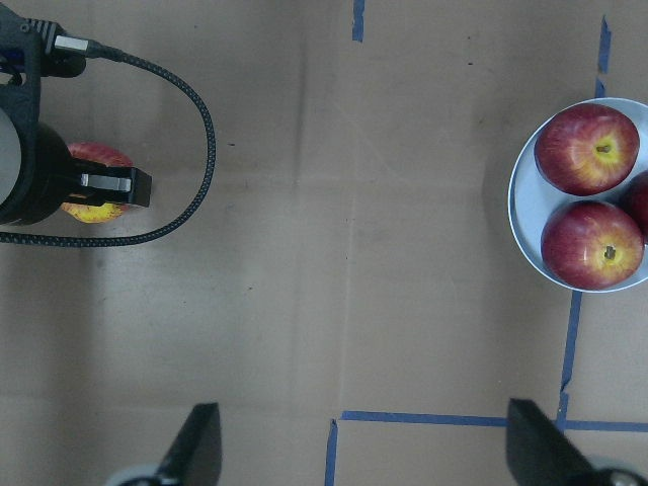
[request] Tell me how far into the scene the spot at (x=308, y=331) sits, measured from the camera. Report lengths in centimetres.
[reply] About 47.4 centimetres.
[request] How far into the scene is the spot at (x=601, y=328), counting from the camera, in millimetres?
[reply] About 476 millimetres.
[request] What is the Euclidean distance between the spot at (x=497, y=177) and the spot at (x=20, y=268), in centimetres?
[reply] Best guess: 47.6 centimetres.
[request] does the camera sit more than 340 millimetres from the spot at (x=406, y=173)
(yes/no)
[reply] yes
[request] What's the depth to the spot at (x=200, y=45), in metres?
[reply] I'd estimate 0.440 metres.
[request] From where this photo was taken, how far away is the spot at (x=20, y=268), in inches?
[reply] It's 18.2 inches away.
